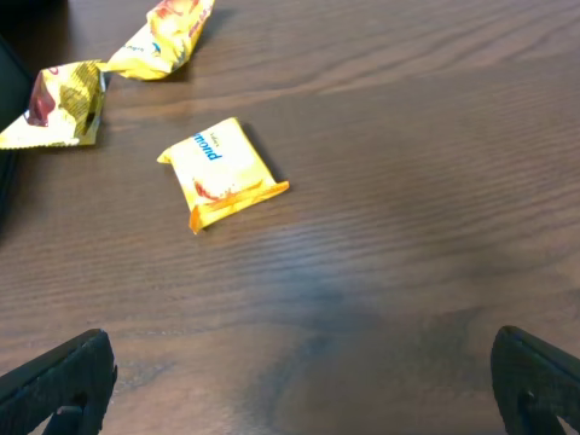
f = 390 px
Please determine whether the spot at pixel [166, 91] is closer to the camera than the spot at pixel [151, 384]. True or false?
false
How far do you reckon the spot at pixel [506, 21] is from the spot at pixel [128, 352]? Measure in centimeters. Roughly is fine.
~37 cm
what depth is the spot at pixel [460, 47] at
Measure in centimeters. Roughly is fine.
~31 cm
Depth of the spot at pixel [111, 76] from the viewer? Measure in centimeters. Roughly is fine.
~34 cm
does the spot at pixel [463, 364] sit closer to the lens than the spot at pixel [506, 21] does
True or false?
true
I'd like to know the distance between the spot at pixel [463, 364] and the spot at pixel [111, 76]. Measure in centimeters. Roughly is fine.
~34 cm
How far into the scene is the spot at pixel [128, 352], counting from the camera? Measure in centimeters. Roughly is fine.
~20 cm
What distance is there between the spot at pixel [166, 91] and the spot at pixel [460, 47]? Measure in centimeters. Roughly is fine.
~24 cm
